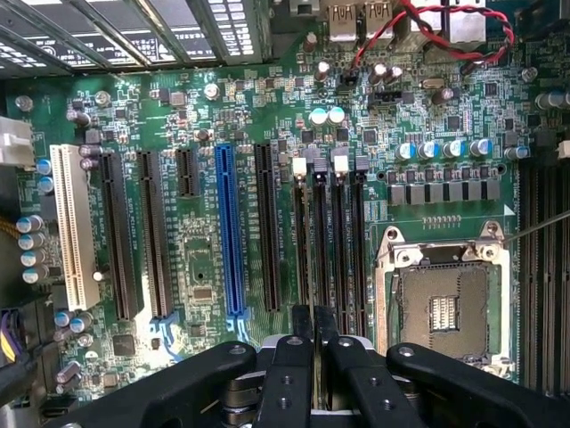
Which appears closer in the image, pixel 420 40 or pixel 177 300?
pixel 420 40

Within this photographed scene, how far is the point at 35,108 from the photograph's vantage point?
0.614 ft

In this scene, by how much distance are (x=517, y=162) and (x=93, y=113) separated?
233 millimetres

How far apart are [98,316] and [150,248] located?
0.177 ft

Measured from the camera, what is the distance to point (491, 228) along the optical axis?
19.5 cm

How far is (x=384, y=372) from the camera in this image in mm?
90

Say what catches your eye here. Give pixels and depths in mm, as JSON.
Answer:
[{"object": "motherboard", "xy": [205, 259], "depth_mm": 196}, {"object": "open processor socket", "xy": [443, 308], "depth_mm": 197}, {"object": "ram", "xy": [310, 267], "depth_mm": 193}]

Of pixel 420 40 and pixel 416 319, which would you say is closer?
pixel 420 40

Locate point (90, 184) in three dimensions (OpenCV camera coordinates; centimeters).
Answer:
(-10.6, -1.9, 19.1)

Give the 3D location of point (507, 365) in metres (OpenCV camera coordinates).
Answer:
(0.129, 0.085, 0.200)

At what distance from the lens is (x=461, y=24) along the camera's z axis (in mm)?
157

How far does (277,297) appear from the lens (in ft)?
0.622

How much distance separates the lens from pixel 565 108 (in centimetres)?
19.0

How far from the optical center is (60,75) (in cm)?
18.5

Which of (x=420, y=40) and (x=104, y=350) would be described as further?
(x=104, y=350)

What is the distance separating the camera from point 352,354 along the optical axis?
0.343 feet

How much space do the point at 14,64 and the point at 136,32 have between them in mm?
60

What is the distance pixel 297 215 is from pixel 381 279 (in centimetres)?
5.9
